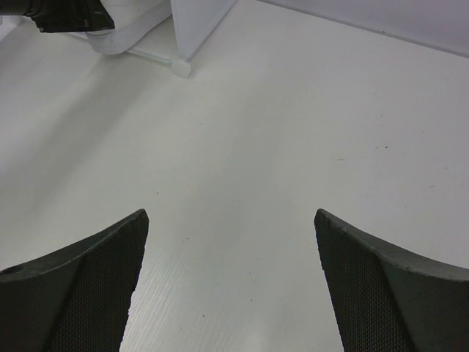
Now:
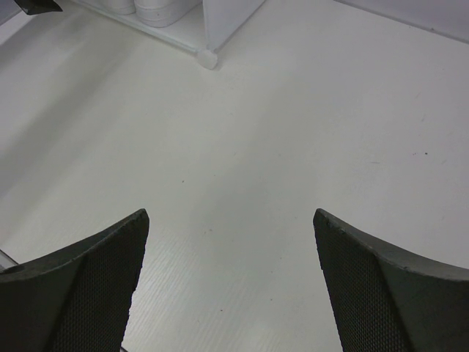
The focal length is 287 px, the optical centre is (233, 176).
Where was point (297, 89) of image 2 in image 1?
[266, 93]
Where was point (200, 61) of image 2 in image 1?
[173, 72]
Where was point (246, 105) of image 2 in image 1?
[219, 112]
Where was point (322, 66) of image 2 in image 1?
[289, 71]
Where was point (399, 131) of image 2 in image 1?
[362, 128]
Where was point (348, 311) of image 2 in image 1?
on the gripper
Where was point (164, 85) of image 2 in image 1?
[139, 96]
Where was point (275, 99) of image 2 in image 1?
[246, 104]
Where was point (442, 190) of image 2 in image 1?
[403, 180]
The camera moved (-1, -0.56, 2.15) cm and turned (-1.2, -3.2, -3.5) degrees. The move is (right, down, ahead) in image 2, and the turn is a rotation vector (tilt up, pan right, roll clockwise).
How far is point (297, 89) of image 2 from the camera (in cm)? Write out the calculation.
Same point in image 1: (266, 93)
Lens distortion: small
Corrected for the turn = (266, 93) rotated by (1.2, 3.2, 3.5) degrees = (288, 88)
Shift in x = 288 - 297 = -9 px, too small to triangulate
Depth by eye ~ 48.0 cm
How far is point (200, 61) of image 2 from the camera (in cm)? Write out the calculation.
Same point in image 1: (173, 72)
Lens distortion: small
Corrected for the turn = (173, 72) rotated by (1.2, 3.2, 3.5) degrees = (196, 63)
Shift in x = 196 - 200 = -4 px, too small to triangulate
Depth by eye ~ 50.8 cm
